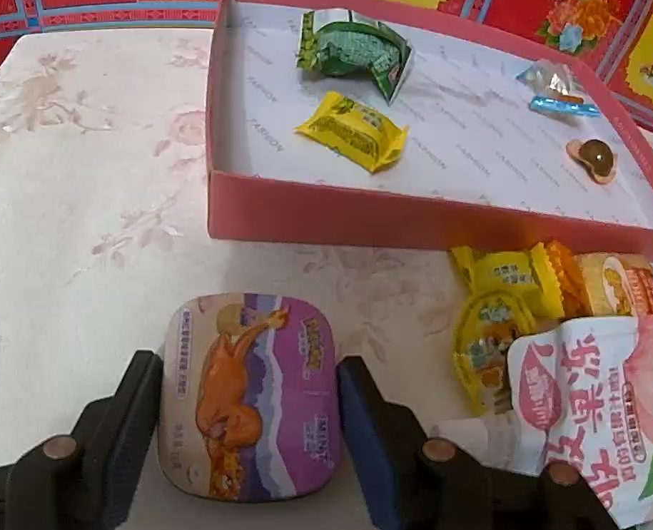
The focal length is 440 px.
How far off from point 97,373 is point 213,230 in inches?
2.47

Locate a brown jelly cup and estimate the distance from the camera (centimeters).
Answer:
(596, 158), 23.9 centimeters

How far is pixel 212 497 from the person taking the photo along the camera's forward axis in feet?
0.301

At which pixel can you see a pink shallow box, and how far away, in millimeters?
[407,222], 152 millimeters

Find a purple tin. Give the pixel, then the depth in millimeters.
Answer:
(253, 396), 105 millimeters

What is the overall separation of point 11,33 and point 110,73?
0.109 metres

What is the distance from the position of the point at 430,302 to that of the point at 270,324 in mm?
69

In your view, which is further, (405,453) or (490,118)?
(490,118)

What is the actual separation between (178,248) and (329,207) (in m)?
0.054

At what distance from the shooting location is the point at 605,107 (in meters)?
0.270

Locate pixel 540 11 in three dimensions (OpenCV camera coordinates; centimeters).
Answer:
(16.7, -17.9, 25.5)

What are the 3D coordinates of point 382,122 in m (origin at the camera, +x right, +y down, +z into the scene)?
(0.026, -0.062, 0.184)

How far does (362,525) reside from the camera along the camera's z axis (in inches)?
4.38

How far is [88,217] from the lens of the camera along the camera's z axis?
144 mm

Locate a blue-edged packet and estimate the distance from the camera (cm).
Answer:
[557,90], 25.5 cm

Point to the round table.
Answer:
[14, 229]

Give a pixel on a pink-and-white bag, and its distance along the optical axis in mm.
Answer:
[599, 407], 113 mm

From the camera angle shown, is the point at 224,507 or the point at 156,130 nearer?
the point at 224,507

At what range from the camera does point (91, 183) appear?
15.3 cm

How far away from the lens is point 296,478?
0.097m

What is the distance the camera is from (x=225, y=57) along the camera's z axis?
0.708 ft

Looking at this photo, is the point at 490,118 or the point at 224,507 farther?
the point at 490,118

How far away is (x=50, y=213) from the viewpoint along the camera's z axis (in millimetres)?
140
